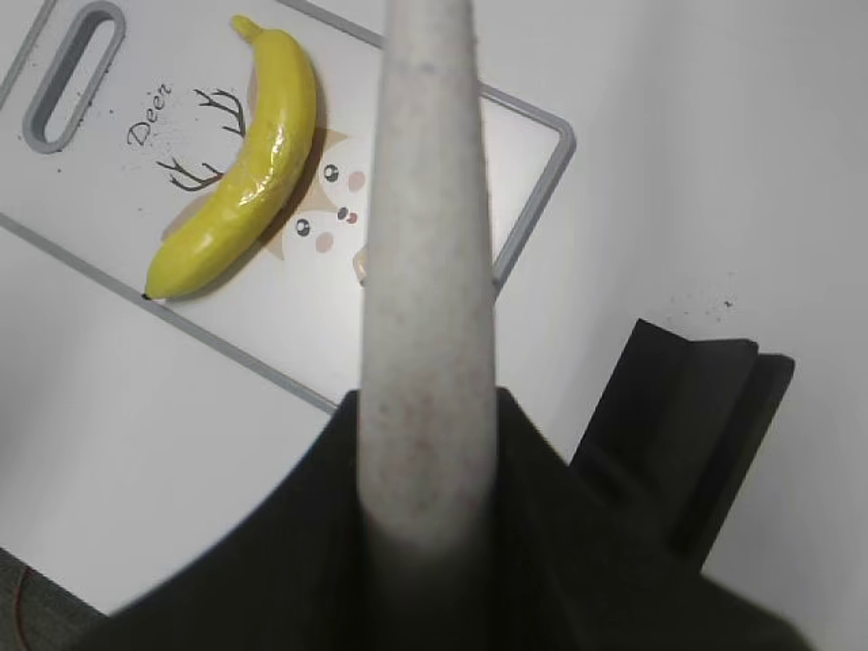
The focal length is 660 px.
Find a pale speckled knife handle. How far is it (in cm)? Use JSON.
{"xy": [426, 412], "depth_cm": 8.4}
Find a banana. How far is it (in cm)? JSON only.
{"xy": [254, 189], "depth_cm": 39.2}
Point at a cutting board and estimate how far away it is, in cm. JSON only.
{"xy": [158, 125], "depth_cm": 44.0}
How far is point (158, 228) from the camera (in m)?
0.437
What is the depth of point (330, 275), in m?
0.415
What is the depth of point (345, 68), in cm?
41.9
